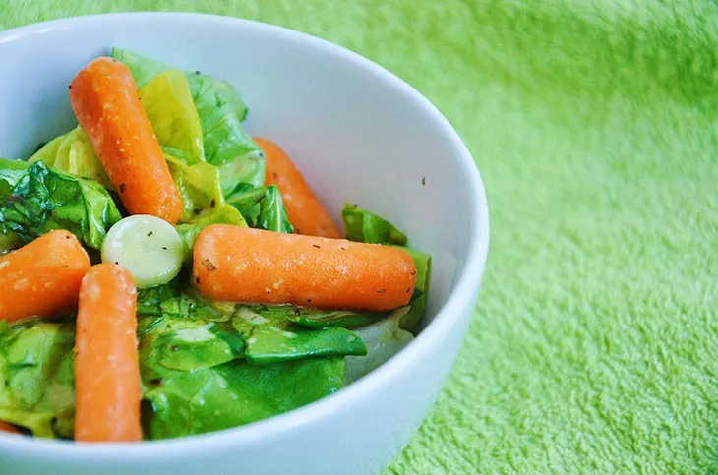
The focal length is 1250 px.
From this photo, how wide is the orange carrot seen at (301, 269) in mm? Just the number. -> 15
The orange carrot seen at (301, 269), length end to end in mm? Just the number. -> 50
